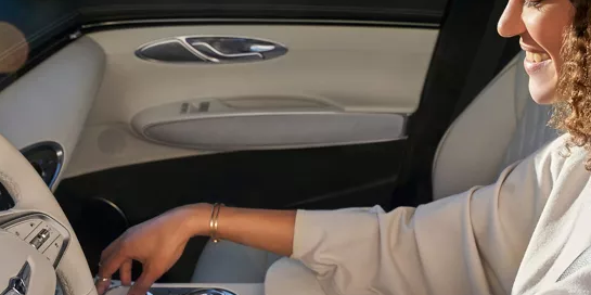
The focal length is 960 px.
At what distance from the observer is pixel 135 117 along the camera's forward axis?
2367 mm

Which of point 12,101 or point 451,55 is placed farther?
point 451,55

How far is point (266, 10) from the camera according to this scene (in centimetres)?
233

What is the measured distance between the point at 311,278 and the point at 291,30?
860 millimetres

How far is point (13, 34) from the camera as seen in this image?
6.40 ft

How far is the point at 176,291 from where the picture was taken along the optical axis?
65.5 inches

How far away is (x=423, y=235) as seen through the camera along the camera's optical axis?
1620mm

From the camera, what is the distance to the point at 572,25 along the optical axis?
111 centimetres

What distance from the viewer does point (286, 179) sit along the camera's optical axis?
2444mm

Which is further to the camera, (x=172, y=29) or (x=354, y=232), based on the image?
(x=172, y=29)

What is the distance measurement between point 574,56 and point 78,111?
1.11 metres

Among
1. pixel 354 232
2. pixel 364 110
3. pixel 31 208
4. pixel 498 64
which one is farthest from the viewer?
pixel 364 110

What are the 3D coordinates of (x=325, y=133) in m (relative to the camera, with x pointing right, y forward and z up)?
(0.08, 2.41, 0.03)

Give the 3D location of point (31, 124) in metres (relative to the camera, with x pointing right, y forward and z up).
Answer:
(-0.47, 1.73, 0.04)

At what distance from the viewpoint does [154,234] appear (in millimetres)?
1637

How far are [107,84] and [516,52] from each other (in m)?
0.97

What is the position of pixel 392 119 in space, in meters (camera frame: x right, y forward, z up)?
(0.24, 2.40, 0.07)

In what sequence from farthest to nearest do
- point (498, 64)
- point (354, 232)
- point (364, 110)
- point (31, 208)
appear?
point (364, 110)
point (498, 64)
point (354, 232)
point (31, 208)

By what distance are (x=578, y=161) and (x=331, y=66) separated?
42.4 inches

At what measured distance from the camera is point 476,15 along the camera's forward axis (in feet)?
7.18

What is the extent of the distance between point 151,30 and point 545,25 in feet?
4.19

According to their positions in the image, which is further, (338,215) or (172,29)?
(172,29)

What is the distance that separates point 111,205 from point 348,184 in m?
0.60
